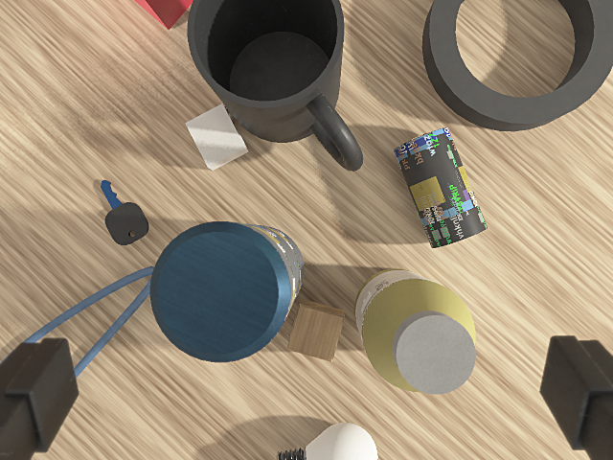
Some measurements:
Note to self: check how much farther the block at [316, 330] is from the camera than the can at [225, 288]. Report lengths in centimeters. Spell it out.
Eleven centimetres.

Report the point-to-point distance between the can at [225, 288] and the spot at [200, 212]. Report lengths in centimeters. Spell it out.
Fourteen centimetres.

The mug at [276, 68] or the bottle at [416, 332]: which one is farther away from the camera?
The mug.

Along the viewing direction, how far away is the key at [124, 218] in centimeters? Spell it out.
Thirty-four centimetres.

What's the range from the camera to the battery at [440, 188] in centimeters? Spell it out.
Thirty centimetres.

